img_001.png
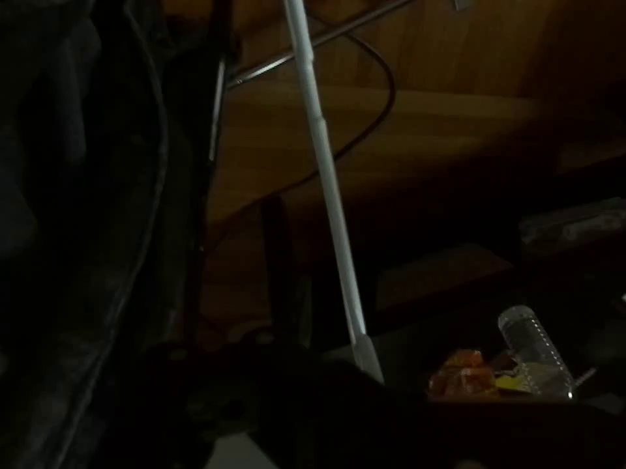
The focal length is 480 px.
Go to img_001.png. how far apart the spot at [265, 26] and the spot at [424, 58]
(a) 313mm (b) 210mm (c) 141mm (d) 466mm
a
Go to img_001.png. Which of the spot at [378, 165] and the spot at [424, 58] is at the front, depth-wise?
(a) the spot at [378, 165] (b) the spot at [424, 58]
b
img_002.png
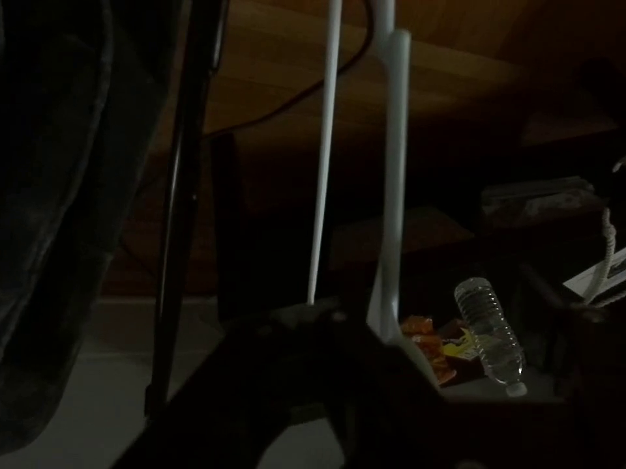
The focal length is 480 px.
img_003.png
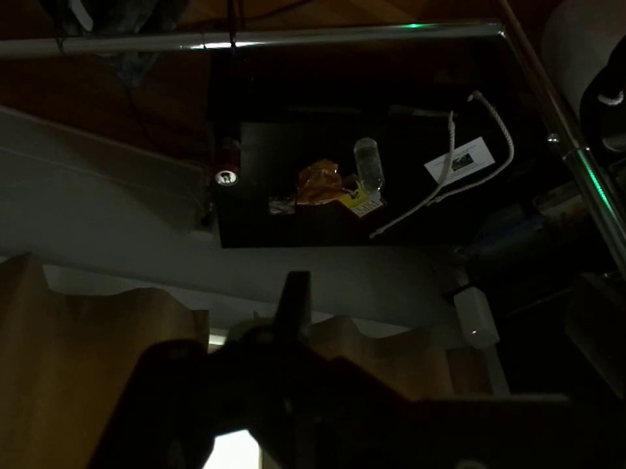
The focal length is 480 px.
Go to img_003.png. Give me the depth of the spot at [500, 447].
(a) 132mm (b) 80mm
b
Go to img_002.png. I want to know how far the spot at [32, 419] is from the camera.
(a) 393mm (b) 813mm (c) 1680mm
a
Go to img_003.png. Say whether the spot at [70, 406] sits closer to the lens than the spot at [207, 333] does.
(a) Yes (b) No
a
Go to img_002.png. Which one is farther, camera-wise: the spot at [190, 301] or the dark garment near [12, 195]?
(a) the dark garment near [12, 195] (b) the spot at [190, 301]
b
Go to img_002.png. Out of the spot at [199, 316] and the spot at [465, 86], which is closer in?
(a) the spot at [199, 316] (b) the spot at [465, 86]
b
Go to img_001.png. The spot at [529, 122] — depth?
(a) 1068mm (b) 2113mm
a
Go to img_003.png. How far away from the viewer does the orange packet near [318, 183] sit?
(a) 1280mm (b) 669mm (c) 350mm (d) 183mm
a
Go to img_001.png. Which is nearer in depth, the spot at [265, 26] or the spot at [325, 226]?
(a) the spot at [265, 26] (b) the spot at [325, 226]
a
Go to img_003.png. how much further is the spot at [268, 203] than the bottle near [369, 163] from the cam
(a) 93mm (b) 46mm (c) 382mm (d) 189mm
d
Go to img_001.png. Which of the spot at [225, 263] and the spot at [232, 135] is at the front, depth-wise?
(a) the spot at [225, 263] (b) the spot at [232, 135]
b
